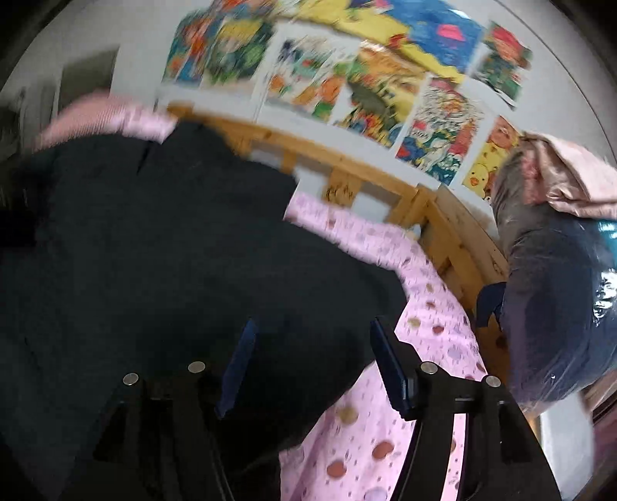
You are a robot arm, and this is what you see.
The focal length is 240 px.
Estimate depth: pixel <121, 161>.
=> 0.235m
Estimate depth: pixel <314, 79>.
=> 0.674m
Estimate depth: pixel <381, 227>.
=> 0.414m
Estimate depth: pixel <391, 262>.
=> 0.352m
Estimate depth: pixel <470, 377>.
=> 0.220m
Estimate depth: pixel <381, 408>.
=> 0.194m
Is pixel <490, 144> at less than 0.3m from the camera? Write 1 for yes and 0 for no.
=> 0
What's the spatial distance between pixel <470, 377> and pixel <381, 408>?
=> 0.127m
